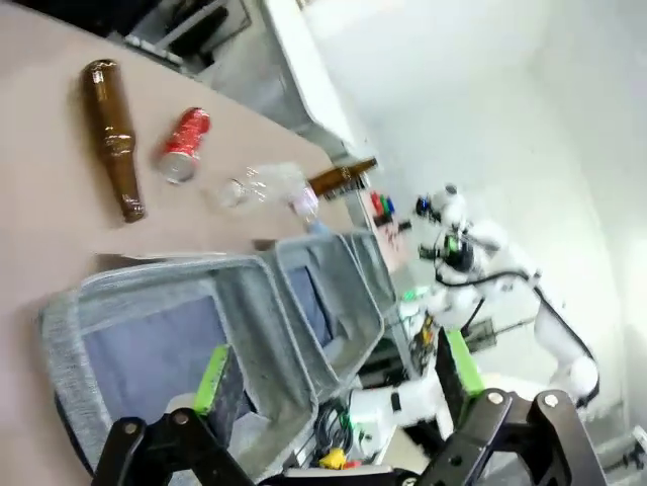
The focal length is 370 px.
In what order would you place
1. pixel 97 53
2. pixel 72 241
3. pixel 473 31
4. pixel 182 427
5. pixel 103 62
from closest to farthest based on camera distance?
pixel 182 427 → pixel 72 241 → pixel 103 62 → pixel 97 53 → pixel 473 31

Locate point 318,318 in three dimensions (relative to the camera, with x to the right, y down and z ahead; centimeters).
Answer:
(-0.9, 13.8, 71.9)

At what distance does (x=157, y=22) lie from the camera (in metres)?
1.955

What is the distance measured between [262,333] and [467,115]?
3.418 m

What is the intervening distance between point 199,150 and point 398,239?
2259 millimetres

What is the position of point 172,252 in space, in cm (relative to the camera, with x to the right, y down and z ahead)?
(-18.3, 0.5, 42.0)

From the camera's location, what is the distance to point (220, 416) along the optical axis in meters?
0.111

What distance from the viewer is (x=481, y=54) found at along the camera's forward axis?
2675mm

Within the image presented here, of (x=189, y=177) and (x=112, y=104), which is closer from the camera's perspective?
(x=112, y=104)

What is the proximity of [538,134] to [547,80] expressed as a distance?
533 mm

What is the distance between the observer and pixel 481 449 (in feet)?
0.241

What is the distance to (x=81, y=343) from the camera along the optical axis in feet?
0.661

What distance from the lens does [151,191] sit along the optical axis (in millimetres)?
415

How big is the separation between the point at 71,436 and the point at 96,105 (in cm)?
32.1

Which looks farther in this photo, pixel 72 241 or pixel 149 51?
pixel 149 51

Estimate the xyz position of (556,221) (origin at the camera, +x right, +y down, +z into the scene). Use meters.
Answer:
(2.165, -0.254, 2.927)

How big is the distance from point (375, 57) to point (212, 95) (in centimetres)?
242.7

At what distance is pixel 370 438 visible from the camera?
945mm

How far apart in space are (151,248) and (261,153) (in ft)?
1.341

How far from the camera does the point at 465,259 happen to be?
0.983 metres

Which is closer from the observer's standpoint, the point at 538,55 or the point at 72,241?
the point at 72,241

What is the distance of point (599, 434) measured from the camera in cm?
257.3

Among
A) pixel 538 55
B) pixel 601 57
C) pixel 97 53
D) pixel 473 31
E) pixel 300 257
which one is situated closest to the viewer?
pixel 97 53
